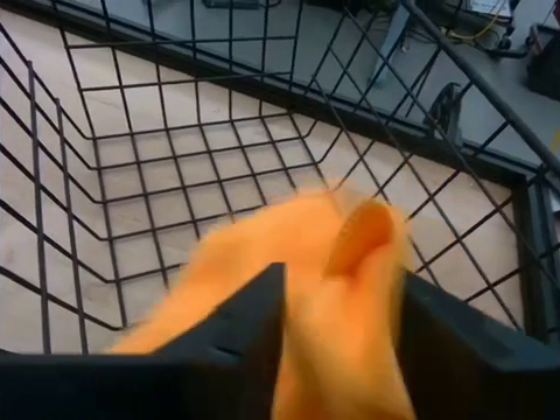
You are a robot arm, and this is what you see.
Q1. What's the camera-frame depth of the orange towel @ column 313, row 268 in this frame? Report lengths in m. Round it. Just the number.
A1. 0.10

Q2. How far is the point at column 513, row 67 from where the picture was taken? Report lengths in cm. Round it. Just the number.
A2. 208

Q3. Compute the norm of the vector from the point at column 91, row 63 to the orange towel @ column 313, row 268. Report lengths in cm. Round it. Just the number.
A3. 30

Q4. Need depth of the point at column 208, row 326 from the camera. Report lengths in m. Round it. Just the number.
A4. 0.07

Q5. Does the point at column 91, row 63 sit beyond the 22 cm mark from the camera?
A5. Yes

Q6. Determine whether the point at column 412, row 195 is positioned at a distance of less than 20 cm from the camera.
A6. No

